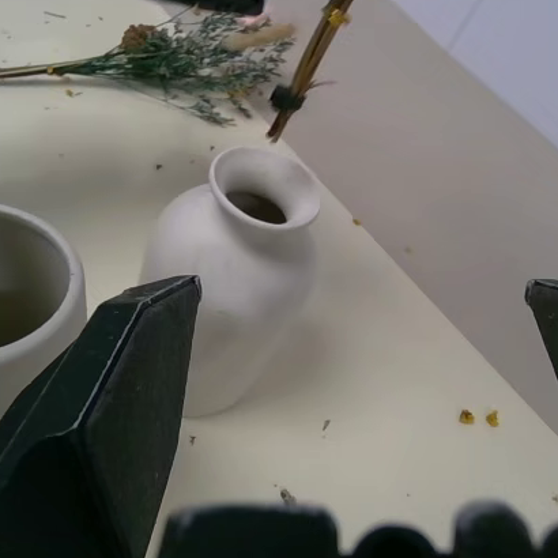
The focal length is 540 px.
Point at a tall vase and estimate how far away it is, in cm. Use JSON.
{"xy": [236, 233], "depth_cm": 21.7}
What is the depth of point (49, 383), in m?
0.064
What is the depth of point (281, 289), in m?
0.234
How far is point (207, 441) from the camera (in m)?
0.282
